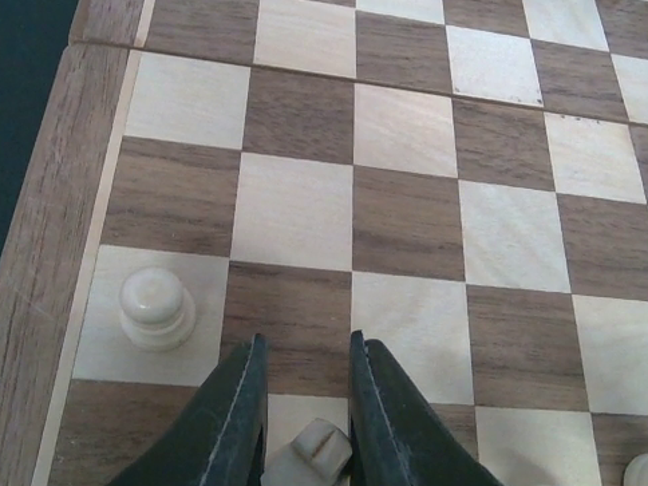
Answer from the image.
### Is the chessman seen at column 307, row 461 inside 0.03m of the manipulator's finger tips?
yes

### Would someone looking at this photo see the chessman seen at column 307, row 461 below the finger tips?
yes

